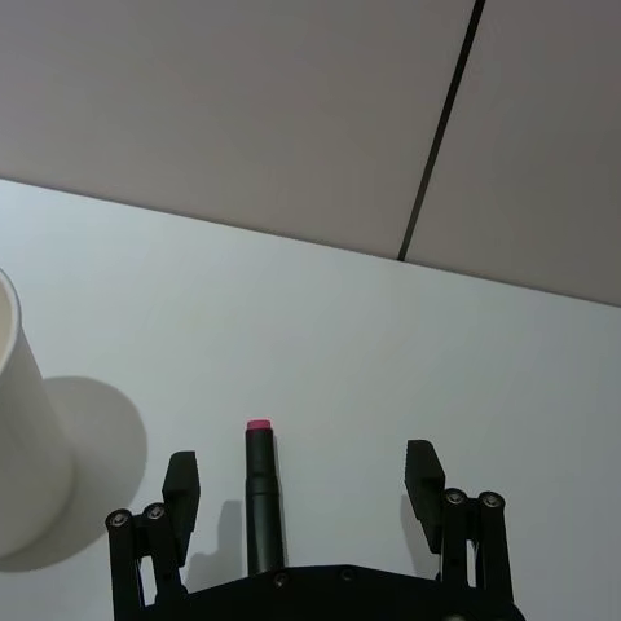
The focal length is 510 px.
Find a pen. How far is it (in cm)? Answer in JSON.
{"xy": [261, 498], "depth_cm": 22.1}
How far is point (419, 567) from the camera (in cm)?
23.6
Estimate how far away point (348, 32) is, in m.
0.237
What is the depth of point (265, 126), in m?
0.286
